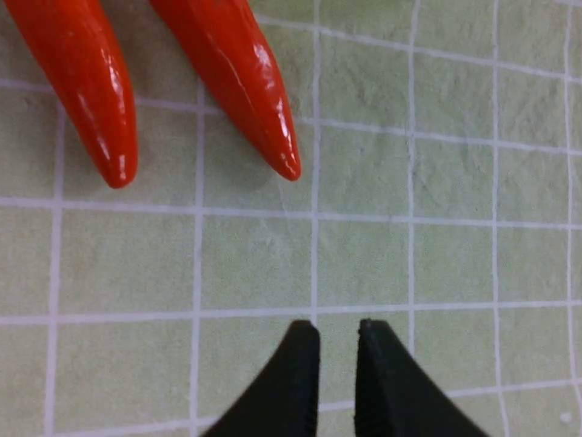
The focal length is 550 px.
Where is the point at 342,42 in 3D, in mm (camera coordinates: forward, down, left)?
(239, -77, -22)

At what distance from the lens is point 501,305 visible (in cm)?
26.0

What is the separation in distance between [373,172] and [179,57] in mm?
93

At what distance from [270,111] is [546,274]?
0.549ft

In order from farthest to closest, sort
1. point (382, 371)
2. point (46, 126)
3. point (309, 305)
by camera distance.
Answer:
1. point (309, 305)
2. point (46, 126)
3. point (382, 371)

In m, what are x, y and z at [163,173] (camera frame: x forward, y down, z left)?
(0.210, -0.017, 0.047)

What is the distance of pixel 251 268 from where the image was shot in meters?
0.219

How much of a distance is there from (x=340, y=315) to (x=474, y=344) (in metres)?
0.072

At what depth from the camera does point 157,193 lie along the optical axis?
20.8cm

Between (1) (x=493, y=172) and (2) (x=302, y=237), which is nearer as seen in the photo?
(2) (x=302, y=237)

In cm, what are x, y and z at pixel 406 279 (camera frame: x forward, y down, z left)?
(24.3, 2.7, -5.2)

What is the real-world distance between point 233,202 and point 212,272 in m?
0.029

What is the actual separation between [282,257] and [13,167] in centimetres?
10.0

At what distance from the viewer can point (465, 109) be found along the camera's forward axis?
26.0 cm

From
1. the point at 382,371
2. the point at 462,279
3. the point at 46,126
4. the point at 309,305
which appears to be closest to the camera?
the point at 382,371

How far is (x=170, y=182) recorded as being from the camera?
0.210 metres

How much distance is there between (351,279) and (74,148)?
0.119 meters

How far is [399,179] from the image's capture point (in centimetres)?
24.4

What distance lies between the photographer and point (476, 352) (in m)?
0.252

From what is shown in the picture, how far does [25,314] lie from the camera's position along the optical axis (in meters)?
0.191

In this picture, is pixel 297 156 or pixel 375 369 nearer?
pixel 375 369

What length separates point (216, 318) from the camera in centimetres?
21.3
